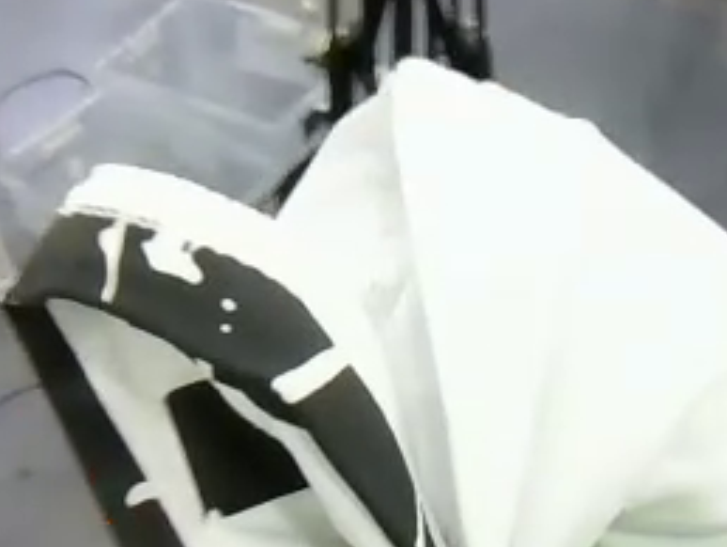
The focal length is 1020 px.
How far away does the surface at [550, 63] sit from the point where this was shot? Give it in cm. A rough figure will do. 244
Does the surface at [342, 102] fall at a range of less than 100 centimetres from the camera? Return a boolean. false
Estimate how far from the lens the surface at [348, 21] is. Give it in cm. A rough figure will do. 135
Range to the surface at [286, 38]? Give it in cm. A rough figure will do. 238
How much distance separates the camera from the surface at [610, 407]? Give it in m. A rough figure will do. 0.12
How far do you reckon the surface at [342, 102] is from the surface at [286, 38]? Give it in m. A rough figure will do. 0.97
